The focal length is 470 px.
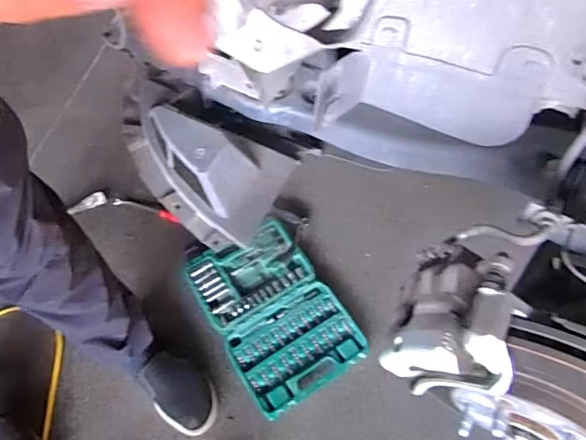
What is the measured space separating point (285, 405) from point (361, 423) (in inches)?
6.12

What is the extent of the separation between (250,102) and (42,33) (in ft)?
3.219

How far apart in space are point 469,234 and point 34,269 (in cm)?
56.0

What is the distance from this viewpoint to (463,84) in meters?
0.659

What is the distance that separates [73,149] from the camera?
1.291 meters

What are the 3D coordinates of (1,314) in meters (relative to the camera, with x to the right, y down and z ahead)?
(-0.641, 0.206, 1.027)

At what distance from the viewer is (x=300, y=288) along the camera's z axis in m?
1.040

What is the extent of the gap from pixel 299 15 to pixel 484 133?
330mm

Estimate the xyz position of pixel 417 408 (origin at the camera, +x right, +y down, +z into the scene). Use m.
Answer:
(0.247, 0.374, 0.929)

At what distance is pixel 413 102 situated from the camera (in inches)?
28.61

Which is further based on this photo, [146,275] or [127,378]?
[146,275]

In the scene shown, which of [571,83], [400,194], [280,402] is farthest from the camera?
[400,194]

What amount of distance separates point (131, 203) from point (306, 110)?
0.609m

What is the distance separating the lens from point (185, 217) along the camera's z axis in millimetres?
764

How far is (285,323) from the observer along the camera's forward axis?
39.67 inches

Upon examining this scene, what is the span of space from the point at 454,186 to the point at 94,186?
92.6 cm

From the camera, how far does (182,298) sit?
104.9cm

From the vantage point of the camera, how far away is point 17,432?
0.883m

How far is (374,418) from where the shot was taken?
925mm

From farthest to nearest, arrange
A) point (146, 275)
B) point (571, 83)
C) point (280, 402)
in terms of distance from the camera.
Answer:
1. point (146, 275)
2. point (280, 402)
3. point (571, 83)

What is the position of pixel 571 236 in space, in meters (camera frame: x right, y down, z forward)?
(0.316, 0.019, 0.530)

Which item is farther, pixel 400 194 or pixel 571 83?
pixel 400 194

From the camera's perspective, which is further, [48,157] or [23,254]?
[48,157]
